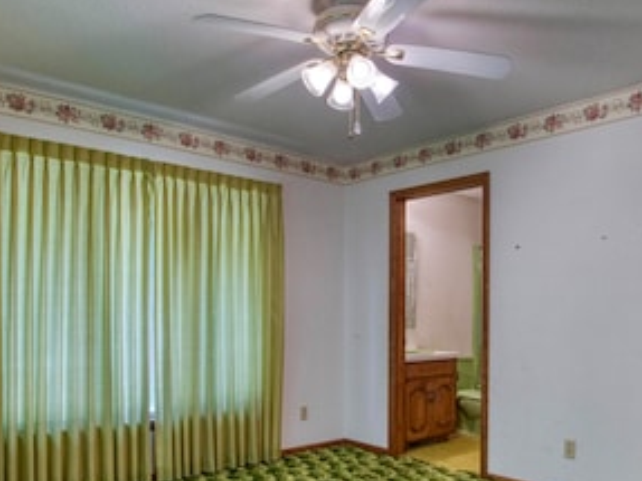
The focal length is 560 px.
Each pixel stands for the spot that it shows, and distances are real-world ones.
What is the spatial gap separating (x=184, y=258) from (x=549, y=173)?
8.13 feet

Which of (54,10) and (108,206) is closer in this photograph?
(54,10)

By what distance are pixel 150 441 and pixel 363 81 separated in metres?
2.70

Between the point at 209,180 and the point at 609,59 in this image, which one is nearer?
the point at 609,59

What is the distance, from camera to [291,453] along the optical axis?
14.3 ft

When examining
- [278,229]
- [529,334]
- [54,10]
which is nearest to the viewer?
[54,10]

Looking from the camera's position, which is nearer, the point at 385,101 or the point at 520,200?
the point at 385,101

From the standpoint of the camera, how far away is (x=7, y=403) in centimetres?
322

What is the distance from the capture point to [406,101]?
3516 mm

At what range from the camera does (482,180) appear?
3.99 m

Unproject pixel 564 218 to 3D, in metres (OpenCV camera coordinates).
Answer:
(1.54, -0.12, 3.47)

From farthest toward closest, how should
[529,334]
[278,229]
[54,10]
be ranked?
1. [278,229]
2. [529,334]
3. [54,10]

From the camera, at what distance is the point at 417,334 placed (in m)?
5.61

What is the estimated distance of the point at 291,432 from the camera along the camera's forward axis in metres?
4.44

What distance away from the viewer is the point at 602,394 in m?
3.13

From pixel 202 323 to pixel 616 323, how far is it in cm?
269

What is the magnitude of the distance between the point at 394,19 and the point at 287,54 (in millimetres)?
970

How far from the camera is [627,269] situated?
10.3ft

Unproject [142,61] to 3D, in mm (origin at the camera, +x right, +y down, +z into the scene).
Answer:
(-892, -875, 3118)

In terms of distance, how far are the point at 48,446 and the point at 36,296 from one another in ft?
2.91

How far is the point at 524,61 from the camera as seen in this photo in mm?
2967

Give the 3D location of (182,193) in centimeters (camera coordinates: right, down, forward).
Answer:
(-92, -28, 401)

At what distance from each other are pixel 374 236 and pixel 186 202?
157 cm
